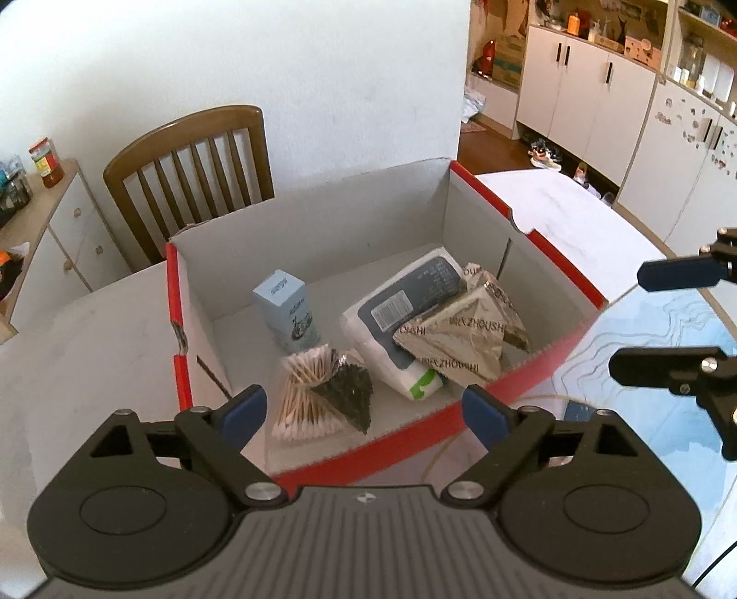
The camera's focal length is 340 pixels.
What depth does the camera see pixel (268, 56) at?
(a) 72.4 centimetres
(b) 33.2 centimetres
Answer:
a
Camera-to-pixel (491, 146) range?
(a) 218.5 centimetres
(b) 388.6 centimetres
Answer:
a
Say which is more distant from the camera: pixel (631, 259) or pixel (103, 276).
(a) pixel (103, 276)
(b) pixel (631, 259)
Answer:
a
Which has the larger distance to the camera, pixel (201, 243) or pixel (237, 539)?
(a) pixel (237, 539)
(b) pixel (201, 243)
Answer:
b
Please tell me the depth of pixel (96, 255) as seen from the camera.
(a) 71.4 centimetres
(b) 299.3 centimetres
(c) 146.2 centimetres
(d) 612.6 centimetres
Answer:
a
